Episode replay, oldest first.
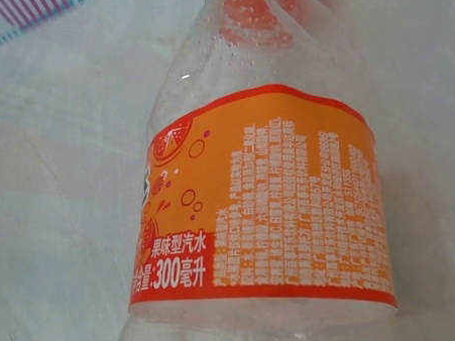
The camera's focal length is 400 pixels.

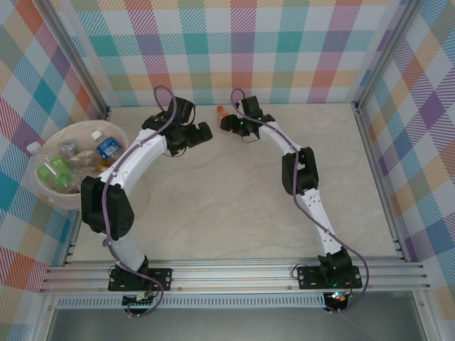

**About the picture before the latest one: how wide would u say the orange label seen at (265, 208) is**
51 mm

